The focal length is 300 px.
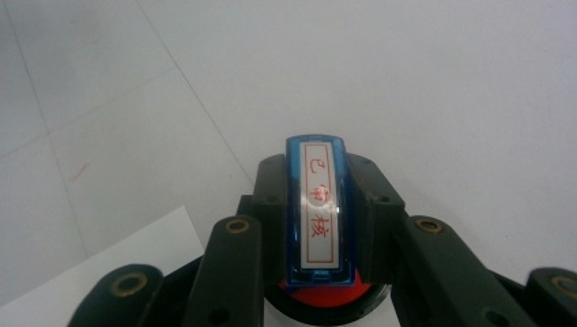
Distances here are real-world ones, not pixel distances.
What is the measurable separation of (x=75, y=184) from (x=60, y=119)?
0.173 feet

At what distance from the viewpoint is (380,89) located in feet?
0.590

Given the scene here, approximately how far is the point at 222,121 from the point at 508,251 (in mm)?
162

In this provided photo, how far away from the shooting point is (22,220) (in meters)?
0.164

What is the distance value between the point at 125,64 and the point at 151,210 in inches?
4.47

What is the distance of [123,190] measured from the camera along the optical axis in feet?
0.545

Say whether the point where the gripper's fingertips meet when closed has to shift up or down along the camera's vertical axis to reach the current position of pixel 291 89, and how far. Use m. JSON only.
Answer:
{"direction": "up", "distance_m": 0.053}

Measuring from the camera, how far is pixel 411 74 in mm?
182

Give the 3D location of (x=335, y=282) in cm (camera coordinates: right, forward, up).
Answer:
(1.4, 8.6, -3.5)

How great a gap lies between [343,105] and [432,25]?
89mm

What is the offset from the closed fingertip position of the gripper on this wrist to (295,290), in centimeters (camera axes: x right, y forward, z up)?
(-0.5, 1.0, -4.7)

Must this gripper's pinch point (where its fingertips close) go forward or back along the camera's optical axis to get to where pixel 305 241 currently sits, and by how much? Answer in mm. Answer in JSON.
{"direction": "back", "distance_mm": 26}

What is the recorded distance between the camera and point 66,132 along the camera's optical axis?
18.7 centimetres

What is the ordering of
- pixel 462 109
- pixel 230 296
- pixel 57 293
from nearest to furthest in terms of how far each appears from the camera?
pixel 230 296 < pixel 57 293 < pixel 462 109

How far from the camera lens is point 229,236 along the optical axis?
0.068 meters

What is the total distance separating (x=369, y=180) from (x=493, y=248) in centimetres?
9.3

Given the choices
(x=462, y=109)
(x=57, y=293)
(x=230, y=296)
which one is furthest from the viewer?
(x=462, y=109)

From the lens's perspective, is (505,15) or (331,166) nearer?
(331,166)

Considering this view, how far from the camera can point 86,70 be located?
0.682 ft

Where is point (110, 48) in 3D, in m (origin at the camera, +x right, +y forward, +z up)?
(-0.130, 0.215, 0.084)

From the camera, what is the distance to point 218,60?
20.1cm

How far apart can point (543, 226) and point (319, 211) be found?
0.122m

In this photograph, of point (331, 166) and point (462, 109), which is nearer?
point (331, 166)

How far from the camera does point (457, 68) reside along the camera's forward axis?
0.181m

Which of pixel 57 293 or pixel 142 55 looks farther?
pixel 142 55

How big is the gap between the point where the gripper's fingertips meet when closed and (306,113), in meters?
0.074

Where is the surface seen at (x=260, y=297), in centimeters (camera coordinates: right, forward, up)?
(-0.5, 5.5, -2.5)
